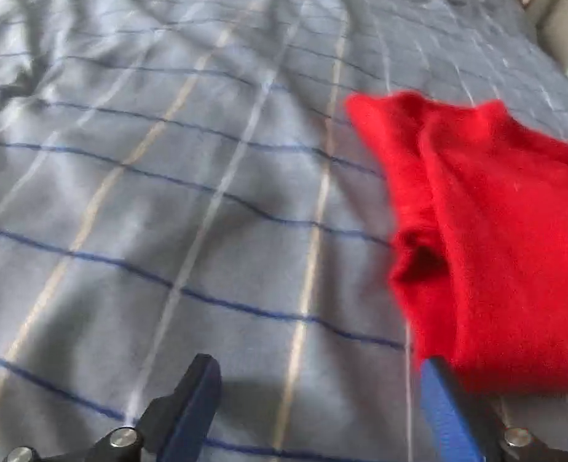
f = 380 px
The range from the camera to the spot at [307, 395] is 5 inches.
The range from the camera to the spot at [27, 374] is 4 inches.
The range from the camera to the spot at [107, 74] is 9 inches.
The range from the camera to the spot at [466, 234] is 6 inches.
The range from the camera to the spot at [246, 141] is 8 inches.
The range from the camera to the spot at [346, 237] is 7 inches.
